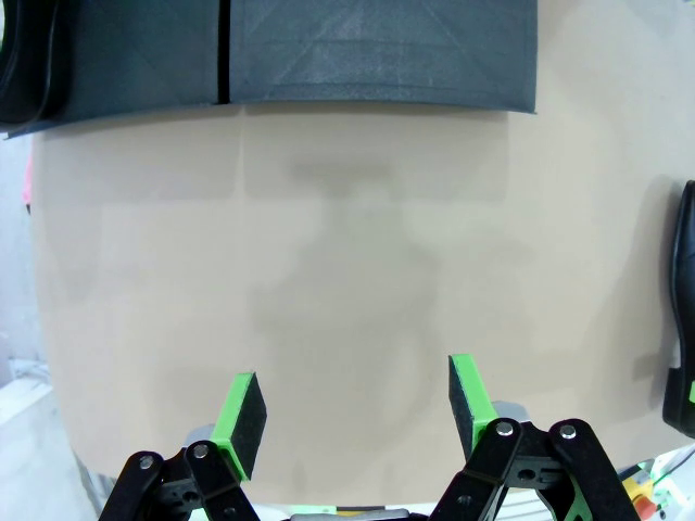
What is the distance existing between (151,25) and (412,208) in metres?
0.25

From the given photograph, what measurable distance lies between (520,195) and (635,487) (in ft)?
1.90

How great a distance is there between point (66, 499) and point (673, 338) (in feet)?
6.52

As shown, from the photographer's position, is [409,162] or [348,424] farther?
[348,424]

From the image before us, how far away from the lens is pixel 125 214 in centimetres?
31.4

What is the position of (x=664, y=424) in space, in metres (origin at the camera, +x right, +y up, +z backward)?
(0.399, -0.200, -0.354)

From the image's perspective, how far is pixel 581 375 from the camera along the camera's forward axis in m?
0.34

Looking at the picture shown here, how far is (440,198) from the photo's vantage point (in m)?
0.31

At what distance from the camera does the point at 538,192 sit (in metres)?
0.31

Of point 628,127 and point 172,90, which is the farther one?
point 628,127

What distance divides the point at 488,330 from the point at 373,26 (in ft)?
0.86

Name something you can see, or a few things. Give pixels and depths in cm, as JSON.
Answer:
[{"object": "held shoe", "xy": [684, 293], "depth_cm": 29.1}]

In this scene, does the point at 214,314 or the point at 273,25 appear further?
the point at 214,314

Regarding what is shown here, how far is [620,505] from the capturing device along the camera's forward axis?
6.1 centimetres

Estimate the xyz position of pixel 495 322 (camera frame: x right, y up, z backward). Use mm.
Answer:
(130, -50, -331)

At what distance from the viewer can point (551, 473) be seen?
0.09 metres

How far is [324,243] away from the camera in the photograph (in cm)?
32.0

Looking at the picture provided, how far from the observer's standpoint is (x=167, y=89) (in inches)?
9.33
